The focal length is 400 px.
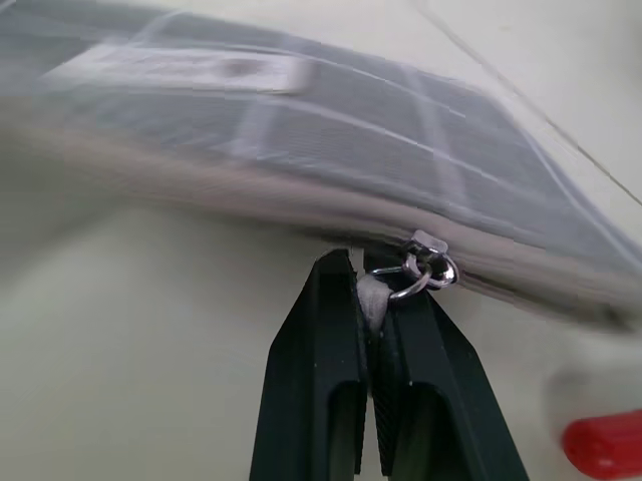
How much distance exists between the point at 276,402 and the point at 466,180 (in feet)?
0.238

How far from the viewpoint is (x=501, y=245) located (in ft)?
0.269

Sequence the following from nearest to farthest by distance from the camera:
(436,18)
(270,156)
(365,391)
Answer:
(365,391) < (270,156) < (436,18)

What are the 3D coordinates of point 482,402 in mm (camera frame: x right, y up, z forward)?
(25, -25, 60)

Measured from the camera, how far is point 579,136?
0.642 ft

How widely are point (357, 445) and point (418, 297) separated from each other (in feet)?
0.088

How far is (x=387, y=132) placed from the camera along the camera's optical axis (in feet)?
0.343

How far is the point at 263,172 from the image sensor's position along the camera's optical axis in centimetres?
8.0

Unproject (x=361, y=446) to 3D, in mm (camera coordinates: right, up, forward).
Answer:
(7, -33, 64)

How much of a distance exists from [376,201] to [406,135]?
36mm

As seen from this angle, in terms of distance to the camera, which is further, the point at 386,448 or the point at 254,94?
the point at 254,94

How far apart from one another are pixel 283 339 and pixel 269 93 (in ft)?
0.217

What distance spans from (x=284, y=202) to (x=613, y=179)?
17.7 centimetres

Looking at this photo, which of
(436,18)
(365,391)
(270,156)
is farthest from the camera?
(436,18)

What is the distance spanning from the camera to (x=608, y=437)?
0.115m

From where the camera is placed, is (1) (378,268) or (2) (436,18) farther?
(2) (436,18)

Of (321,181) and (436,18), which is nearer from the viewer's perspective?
(321,181)

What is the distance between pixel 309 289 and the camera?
0.074m

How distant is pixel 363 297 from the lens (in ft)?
0.239

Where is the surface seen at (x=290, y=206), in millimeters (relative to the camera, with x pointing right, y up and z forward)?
(-5, 7, 78)

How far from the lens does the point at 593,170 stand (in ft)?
0.588

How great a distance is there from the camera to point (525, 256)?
0.084 metres

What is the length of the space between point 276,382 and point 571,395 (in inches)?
4.21
